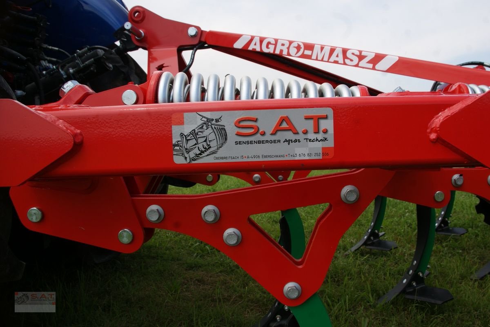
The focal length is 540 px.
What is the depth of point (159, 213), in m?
1.000
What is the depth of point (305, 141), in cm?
85.6
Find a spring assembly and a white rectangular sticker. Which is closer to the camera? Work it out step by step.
Spring assembly: at (245, 89), depth ~ 105.1 cm
White rectangular sticker: at (252, 135), depth ~ 85.8 cm
Depths: 85.8 < 105.1
Answer: white rectangular sticker
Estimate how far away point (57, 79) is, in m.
1.384
